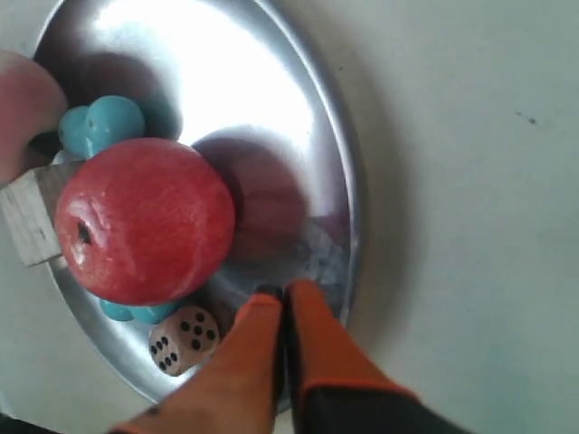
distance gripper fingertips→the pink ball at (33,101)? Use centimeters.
about 21.1cm

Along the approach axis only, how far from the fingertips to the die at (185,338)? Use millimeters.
about 103mm

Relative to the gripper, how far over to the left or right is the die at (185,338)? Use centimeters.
left by 5.4cm

